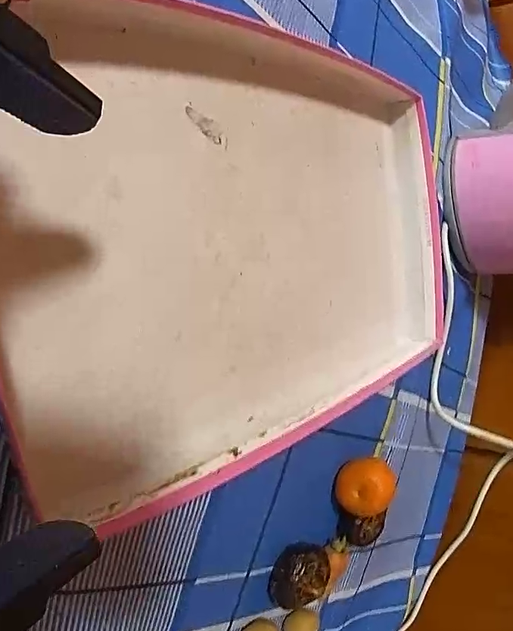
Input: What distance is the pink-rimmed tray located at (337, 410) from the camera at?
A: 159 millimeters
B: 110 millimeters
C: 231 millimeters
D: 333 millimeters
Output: C
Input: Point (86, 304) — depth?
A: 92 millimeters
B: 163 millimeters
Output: B
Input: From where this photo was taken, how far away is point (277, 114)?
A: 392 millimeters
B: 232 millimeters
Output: B
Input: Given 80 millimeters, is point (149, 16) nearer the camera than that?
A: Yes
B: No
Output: B
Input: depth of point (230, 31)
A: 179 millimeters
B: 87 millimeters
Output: A
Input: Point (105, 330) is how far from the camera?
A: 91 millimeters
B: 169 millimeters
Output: B
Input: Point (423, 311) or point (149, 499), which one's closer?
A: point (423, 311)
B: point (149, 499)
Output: B
